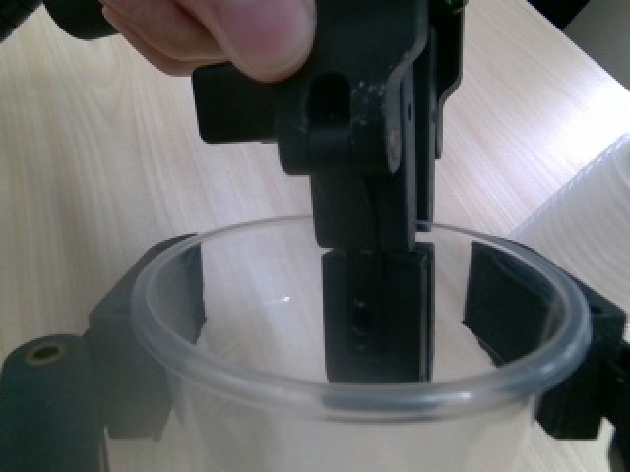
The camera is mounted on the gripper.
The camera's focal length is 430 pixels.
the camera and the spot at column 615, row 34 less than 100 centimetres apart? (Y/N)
N.
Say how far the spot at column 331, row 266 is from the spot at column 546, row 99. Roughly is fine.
Roughly 40 centimetres.
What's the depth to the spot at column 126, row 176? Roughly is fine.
Roughly 21 centimetres.
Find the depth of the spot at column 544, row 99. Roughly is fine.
Roughly 41 centimetres.
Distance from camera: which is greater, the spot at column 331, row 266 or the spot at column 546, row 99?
The spot at column 546, row 99.
